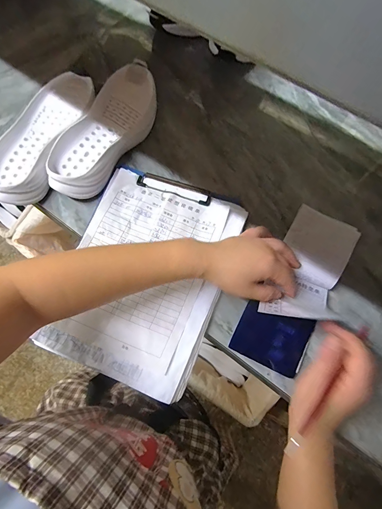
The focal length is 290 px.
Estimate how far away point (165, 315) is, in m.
0.403
